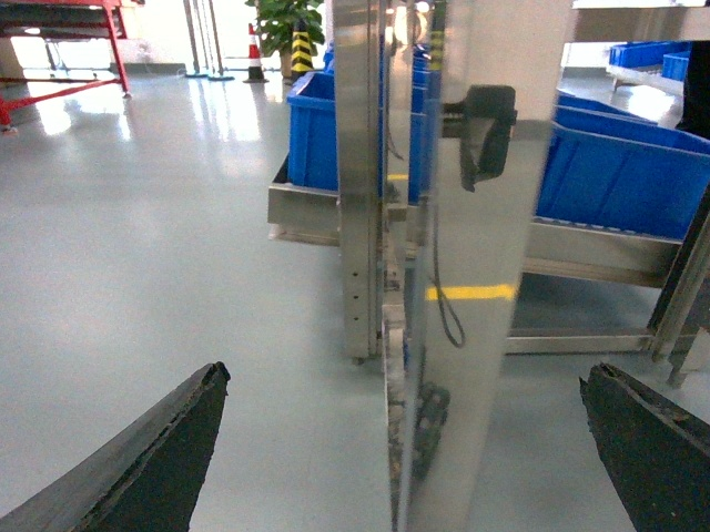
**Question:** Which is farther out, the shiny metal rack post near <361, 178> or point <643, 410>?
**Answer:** The shiny metal rack post near <361, 178>.

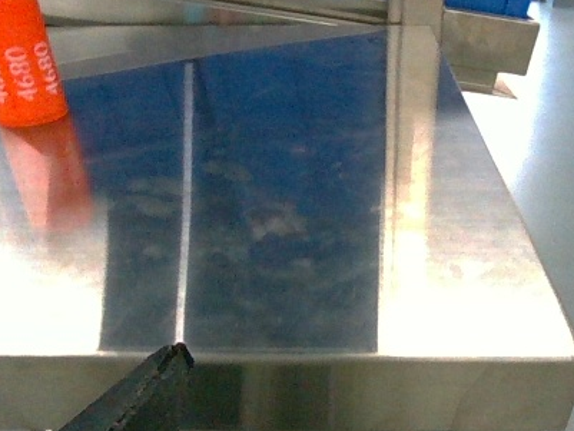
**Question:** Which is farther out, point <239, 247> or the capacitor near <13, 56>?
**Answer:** The capacitor near <13, 56>.

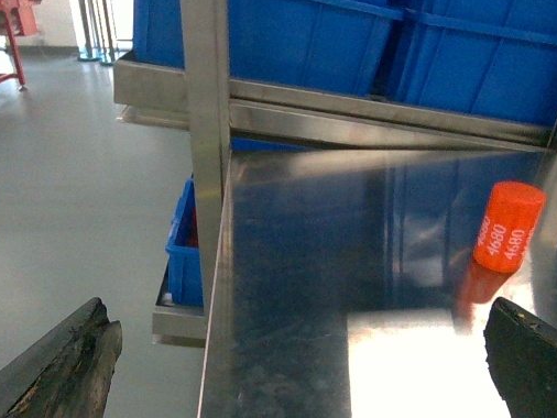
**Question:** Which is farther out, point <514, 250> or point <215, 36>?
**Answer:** Point <215, 36>.

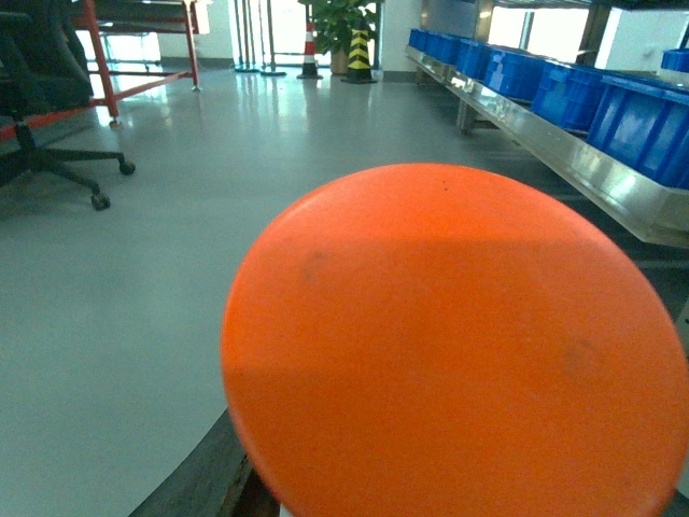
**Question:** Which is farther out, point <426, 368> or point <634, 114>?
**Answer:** Point <634, 114>.

